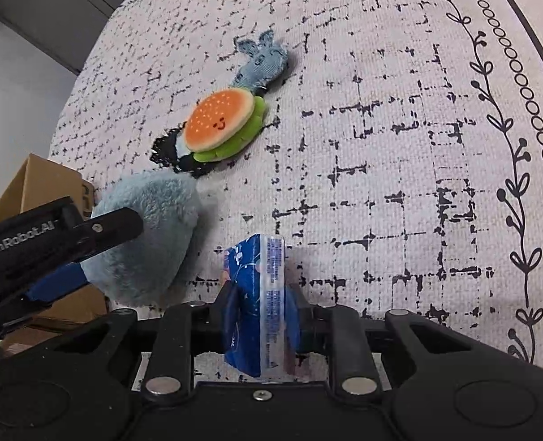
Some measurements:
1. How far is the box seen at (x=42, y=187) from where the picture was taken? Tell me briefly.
The box seen at (x=42, y=187) sits about 0.288 meters away.
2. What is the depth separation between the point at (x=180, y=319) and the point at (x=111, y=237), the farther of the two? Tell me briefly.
The point at (x=111, y=237) is 0.061 meters farther back.
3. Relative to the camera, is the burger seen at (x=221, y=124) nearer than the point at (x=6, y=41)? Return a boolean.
true
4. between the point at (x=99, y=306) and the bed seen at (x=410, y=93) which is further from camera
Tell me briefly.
That's the point at (x=99, y=306).
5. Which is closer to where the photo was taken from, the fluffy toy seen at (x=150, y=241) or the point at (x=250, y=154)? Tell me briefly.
The fluffy toy seen at (x=150, y=241).
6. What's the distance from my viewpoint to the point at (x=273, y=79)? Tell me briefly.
Depth: 0.230 meters.
